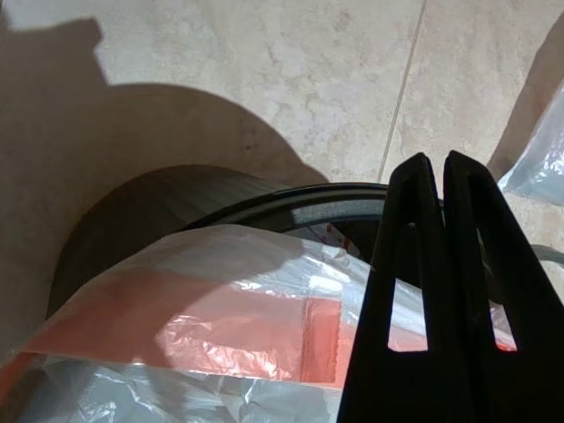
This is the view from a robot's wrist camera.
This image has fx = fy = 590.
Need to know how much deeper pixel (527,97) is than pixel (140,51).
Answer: The gap is 12.8 centimeters.
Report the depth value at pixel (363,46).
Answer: Close to 49.5 centimeters.
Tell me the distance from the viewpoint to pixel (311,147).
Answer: Maybe 49.9 centimeters.
